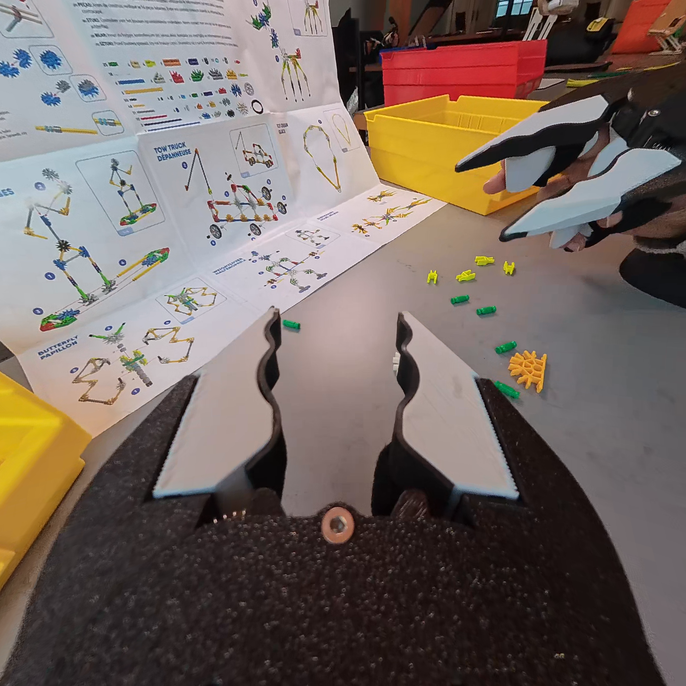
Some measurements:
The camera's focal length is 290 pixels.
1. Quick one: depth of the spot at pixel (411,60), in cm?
About 59.4 centimeters
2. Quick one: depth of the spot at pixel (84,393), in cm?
About 24.5 centimeters
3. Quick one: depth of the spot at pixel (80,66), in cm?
About 24.2 centimeters
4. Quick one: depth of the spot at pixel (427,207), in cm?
About 46.0 centimeters
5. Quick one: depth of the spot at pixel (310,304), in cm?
About 31.0 centimeters
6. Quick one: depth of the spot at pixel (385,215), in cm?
About 44.9 centimeters
